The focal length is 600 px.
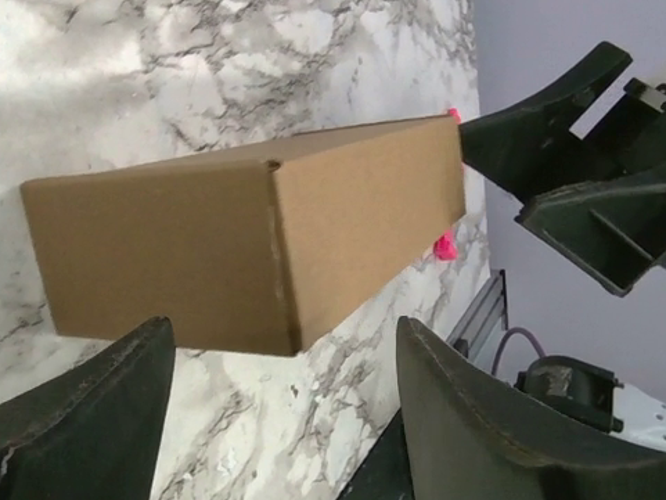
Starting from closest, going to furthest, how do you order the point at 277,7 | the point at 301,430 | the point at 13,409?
the point at 13,409 → the point at 277,7 → the point at 301,430

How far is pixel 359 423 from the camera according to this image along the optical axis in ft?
1.379

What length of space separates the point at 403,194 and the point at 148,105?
0.105 meters

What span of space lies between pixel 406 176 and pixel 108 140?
11.0 centimetres

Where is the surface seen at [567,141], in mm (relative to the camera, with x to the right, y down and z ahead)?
(131, -60, 340)

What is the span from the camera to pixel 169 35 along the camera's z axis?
0.801ft

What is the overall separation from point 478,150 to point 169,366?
23.2 centimetres

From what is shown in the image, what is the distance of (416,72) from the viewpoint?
53.0cm

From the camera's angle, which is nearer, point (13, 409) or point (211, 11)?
point (13, 409)

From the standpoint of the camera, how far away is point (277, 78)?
322 millimetres

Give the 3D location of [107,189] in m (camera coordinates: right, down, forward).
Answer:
(-0.063, -0.017, 0.166)

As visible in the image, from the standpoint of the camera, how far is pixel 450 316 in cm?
63.3

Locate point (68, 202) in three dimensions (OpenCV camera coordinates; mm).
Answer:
(-78, -14, 174)

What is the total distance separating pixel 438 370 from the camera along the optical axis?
106mm

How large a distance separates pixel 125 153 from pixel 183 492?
14.3 cm

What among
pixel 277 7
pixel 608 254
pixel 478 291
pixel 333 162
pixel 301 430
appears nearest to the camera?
pixel 333 162

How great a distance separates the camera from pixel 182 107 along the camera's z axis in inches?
9.89

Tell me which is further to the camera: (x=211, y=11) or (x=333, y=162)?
(x=211, y=11)

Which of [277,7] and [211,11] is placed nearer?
[211,11]

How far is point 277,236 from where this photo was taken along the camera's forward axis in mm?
146

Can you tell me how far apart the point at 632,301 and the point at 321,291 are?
72.9 centimetres

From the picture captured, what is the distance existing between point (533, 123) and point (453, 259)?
1.078ft

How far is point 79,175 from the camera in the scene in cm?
18.4
